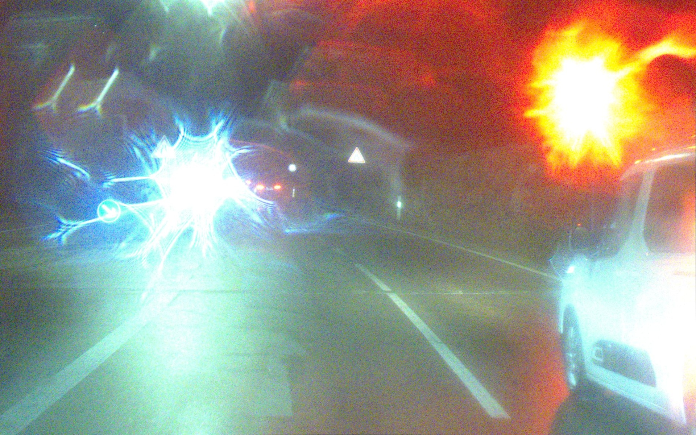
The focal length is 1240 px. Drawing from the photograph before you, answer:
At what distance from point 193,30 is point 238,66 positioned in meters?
1.86

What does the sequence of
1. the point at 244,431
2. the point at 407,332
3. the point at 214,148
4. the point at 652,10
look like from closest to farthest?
the point at 244,431
the point at 407,332
the point at 652,10
the point at 214,148

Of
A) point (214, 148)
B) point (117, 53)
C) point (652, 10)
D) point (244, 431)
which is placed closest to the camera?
point (244, 431)

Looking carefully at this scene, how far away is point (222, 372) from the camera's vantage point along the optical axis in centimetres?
1025

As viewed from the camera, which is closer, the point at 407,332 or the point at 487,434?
the point at 487,434

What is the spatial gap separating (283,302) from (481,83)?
124 feet

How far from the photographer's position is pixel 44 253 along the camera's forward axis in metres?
32.7

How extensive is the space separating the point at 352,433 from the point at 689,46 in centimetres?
2442

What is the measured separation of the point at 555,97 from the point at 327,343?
31609 mm

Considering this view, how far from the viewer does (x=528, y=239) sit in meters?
29.3

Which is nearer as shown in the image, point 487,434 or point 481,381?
point 487,434

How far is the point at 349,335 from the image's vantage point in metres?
13.0

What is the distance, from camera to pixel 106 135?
3312 cm

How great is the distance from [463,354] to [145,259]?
902 inches

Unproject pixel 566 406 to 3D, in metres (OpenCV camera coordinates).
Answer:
(1.54, 1.34, 8.67)

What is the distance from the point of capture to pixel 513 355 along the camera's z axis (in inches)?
452

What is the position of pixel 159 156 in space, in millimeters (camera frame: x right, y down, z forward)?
(-6136, -1847, 40889)

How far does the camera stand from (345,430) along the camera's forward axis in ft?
25.8

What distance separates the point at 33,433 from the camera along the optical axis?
7.70 meters

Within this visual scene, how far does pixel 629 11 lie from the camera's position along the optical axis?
30633mm

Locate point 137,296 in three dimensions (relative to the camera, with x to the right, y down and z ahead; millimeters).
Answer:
(-5564, 2205, 33154)

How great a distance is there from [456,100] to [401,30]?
50.5ft

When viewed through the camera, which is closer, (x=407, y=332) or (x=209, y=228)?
(x=407, y=332)
